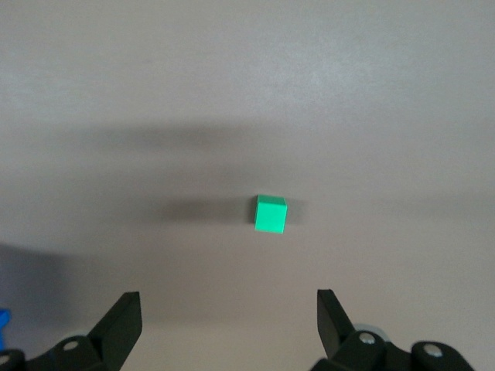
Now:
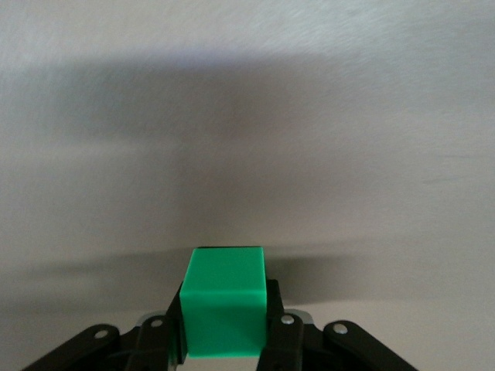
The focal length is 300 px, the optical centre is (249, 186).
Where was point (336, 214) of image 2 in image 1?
[311, 196]
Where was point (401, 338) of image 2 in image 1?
[337, 253]
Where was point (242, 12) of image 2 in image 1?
[284, 128]
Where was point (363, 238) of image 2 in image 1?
[321, 206]
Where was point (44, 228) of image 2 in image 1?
[199, 195]
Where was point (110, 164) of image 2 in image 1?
[232, 172]
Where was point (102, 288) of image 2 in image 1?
[215, 224]
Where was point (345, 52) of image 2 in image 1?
[315, 142]
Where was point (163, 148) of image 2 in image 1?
[252, 168]
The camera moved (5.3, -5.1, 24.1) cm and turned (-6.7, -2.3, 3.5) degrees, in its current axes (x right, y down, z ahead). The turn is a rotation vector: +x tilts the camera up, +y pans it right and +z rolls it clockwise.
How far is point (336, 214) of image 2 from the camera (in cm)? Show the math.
Same point in image 1: (311, 196)
Lens distortion: small
With the camera's turn undone = (311, 196) rotated by (6.7, 2.3, -3.5) degrees = (323, 157)
Shift in y = 157 - 214 = -57 px
Pixels from centre = 157 - 186 = -29 px
Depth = (focal length * move down - pixels from centre * move ahead) / shift = (300 * (-5.1) - (-29) * 24.1) / (-57) = (-1530 - (-698.9)) / (-57) = -831.1 / (-57) = 14.6 cm
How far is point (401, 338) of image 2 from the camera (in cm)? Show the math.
Same point in image 1: (337, 253)
Lens distortion: small
With the camera's turn undone = (337, 253) rotated by (6.7, 2.3, -3.5) degrees = (351, 212)
Shift in y = 212 - 338 = -126 px
Pixels from centre = 212 - 186 = 26 px
Depth = (focal length * move down - pixels from centre * move ahead) / shift = (300 * (-5.1) - 26 * 24.1) / (-126) = (-1530 - 626.6) / (-126) = -2156.6 / (-126) = 17.1 cm
